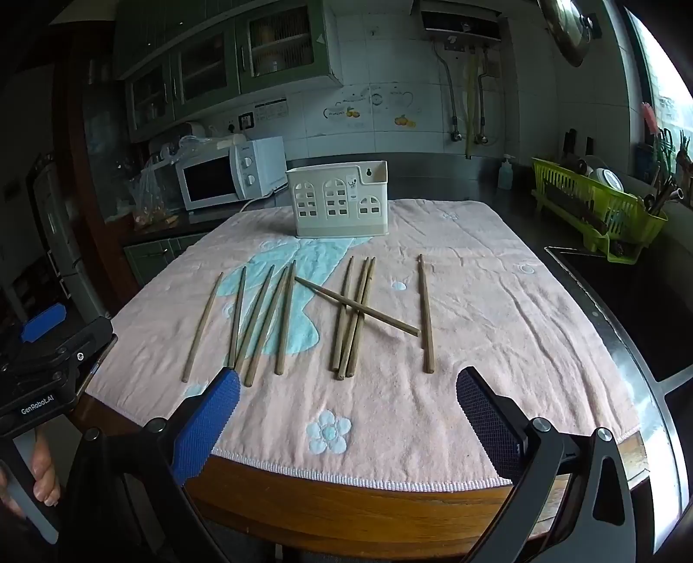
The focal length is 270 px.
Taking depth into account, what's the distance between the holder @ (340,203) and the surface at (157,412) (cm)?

45.3 cm

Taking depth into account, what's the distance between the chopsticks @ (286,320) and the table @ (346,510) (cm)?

22.4 cm

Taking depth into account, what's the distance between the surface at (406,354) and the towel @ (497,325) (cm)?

12.1 cm

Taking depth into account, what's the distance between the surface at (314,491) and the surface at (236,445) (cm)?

8.0 cm

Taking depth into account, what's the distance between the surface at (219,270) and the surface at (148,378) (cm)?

25.9 cm

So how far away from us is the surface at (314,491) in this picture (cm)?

15.8 cm

